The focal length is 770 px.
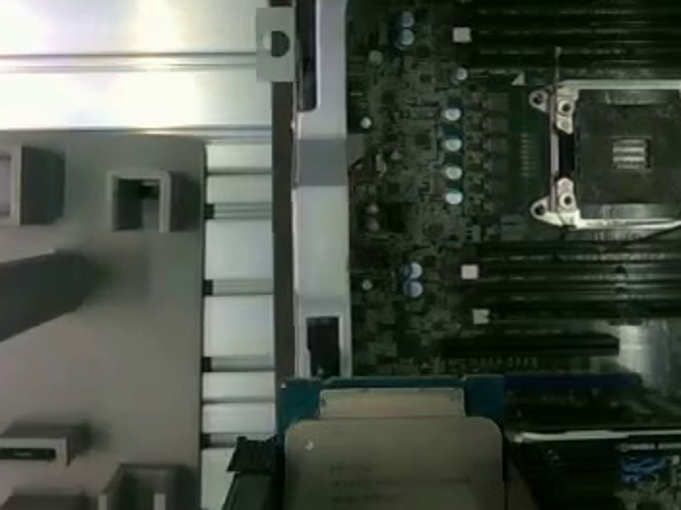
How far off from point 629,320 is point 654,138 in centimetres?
9.3

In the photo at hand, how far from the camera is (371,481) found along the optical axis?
149mm

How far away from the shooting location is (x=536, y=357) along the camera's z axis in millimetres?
391

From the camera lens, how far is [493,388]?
0.16 m

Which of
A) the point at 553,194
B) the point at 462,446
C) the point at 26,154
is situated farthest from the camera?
the point at 553,194

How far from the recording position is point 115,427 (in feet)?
1.32

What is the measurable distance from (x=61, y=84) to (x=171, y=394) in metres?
0.17

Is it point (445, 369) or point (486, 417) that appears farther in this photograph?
point (445, 369)

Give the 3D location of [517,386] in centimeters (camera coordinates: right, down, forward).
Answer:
(8.8, 6.5, 39.0)

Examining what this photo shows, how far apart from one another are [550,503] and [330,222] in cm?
12.4

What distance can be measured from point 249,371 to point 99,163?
13.2cm

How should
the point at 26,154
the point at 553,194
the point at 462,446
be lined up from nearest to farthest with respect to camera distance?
the point at 462,446, the point at 26,154, the point at 553,194

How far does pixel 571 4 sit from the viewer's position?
1.238 ft

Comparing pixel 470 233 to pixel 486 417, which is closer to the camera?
pixel 486 417

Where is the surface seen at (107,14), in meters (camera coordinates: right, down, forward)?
(-0.122, -0.126, 0.392)

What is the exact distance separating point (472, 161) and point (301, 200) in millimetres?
172

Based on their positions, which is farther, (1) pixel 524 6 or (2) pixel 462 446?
(1) pixel 524 6

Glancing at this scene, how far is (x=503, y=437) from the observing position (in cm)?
15.2

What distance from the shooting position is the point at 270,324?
1.332ft

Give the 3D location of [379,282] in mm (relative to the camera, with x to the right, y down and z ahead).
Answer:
(19, 13, 386)

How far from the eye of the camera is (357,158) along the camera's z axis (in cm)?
36.9

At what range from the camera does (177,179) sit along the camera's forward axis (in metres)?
0.40

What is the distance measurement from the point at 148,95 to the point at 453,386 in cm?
29.0
